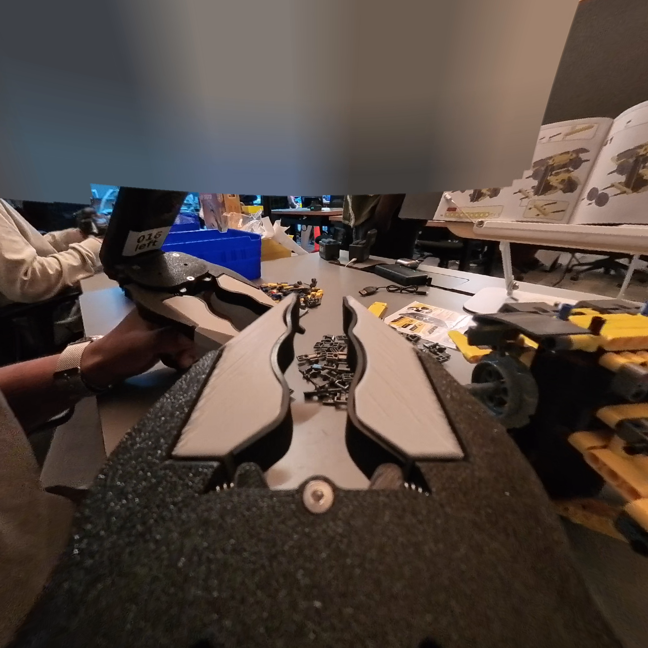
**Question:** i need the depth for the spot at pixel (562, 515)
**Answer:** Its depth is about 16.7 cm.

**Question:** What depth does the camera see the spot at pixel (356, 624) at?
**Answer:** About 3.8 cm.

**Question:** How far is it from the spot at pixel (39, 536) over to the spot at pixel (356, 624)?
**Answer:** Estimated: 24.8 cm.

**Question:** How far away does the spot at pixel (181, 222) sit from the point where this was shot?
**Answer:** It's roughly 163.2 cm from the lens.

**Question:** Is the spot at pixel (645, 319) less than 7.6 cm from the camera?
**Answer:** No.

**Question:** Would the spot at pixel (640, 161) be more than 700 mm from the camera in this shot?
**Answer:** No.

